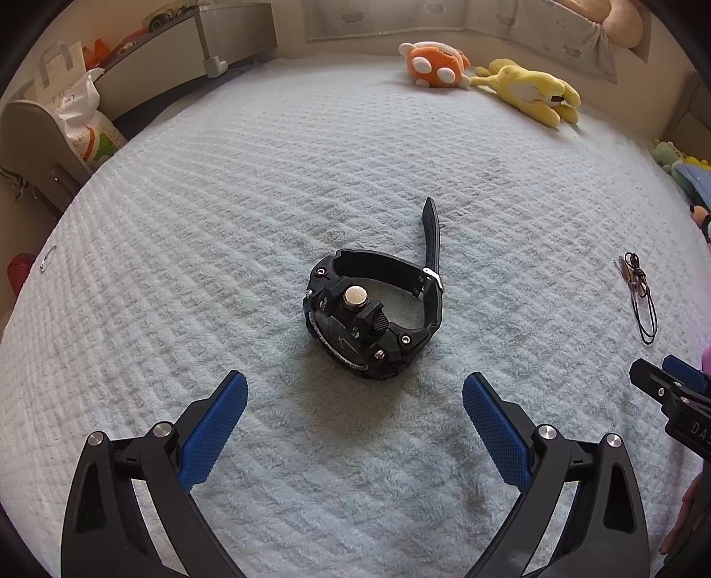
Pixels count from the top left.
Q1. Compute the depth of the point at (321,322) in camera coordinates. A rough figure will do.
A1. 12 cm

Q2. Depth reading at the point at (488,141)? A rough figure will do.
A2. 26 cm

Q3. How much distance separates the camera from the point at (237,513)? A rough figure will do.
A3. 10 cm

